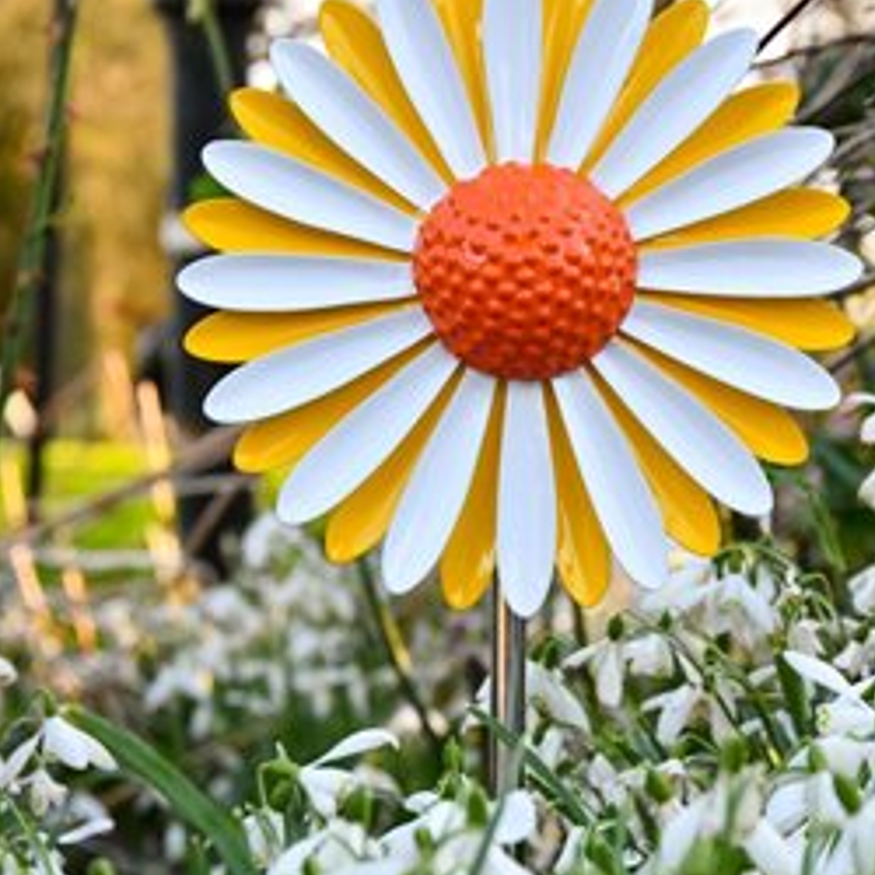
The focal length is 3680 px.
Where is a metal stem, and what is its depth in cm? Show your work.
Location: (505, 694)
Endpoints: (498, 589), (498, 796)
Size in the image = 796 - 589 = 207 px
Real size ≈ 5.6 cm
Distance from the camera = focal length × real size / size in the image = 3680 × 5.6 / 207 = 99.6 cm
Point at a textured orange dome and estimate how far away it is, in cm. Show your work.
Location: (526, 271)
Endpoints: (414, 271), (635, 264)
Size in the image = √((635 - 414)² + (271 - 264)²) = 221 px
Real size ≈ 5.9 cm
Distance from the camera = focal length × real size / size in the image = 3680 × 5.9 / 221 = 98.2 cm
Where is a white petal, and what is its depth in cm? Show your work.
Location: (750, 267)
Endpoints: (642, 271), (862, 267)
Size in the image = √((862 - 642)² + (271 - 267)²) = 220 px
Real size ≈ 6.0 cm
Distance from the camera = focal length × real size / size in the image = 3680 × 6.0 / 220 = 100.4 cm
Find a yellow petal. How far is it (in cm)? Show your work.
Location: (267, 232)
Endpoints: (183, 215), (397, 257)
Size in the image = √((397 - 183)² + (257 - 215)²) = 218 px
Real size ≈ 5.9 cm
Distance from the camera = focal length × real size / size in the image = 3680 × 5.9 / 218 = 99.6 cm
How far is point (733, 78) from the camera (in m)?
0.996
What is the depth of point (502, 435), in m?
0.996
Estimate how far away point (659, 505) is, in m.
1.003
